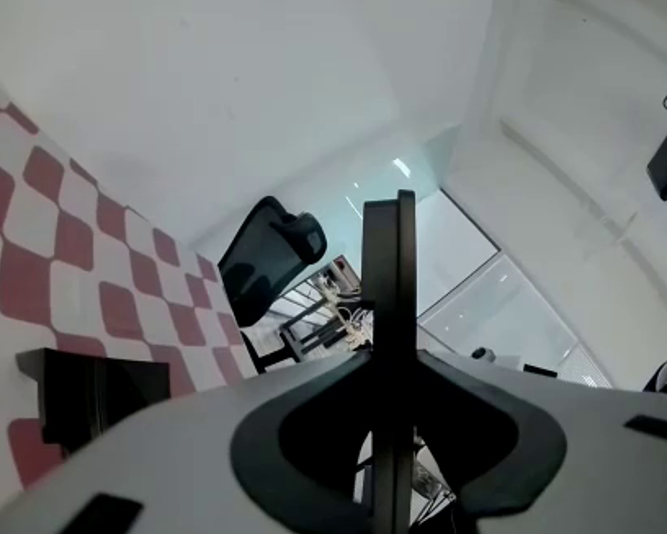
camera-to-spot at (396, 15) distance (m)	0.7
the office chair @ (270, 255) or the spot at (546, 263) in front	office chair @ (270, 255)
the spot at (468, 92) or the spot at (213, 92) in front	spot at (213, 92)
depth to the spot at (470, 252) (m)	2.0
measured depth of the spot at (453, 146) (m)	1.7
